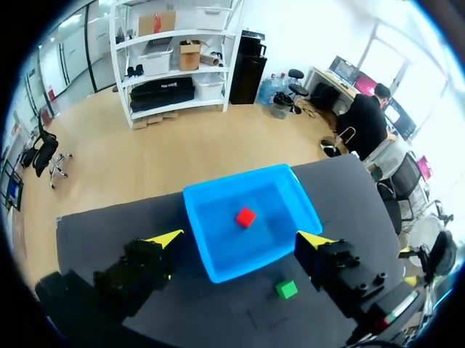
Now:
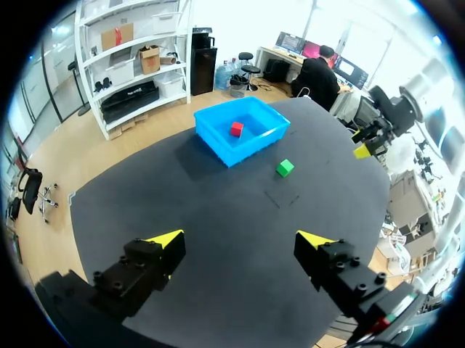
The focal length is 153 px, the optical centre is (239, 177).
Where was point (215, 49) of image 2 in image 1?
[264, 59]
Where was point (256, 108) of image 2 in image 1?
[285, 183]
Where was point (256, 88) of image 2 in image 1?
[299, 111]
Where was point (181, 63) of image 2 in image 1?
[223, 66]
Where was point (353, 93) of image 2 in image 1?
[397, 143]
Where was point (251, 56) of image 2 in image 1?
[302, 76]
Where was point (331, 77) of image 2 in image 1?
[381, 122]
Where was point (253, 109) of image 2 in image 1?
[282, 183]
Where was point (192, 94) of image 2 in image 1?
[231, 102]
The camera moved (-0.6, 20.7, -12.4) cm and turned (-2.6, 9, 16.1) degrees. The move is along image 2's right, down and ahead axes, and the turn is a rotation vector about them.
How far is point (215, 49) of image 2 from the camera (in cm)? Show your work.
Same point in image 1: (264, 59)
Lens distortion: too large to triangulate
Depth by eye ≈ 137.8 cm
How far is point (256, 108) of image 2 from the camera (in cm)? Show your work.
Same point in image 1: (285, 183)
Lens distortion: too large to triangulate
Depth by eye ≈ 47.8 cm
